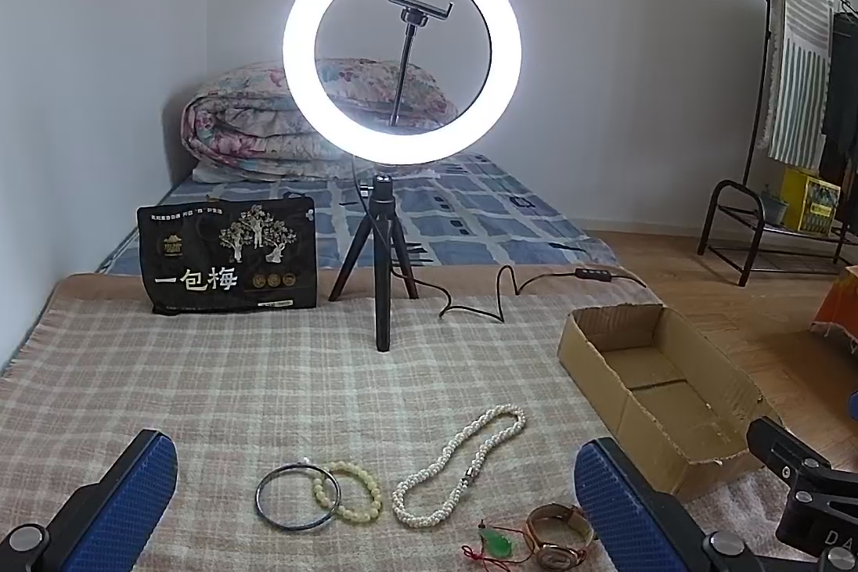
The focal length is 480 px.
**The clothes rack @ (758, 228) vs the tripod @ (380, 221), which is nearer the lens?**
the tripod

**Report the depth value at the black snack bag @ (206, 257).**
approximately 60.2 cm

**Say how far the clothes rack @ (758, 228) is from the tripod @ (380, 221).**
approximately 180.9 cm

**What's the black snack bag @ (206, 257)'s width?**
approximately 14.4 cm

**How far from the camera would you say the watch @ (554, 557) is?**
approximately 31.1 cm

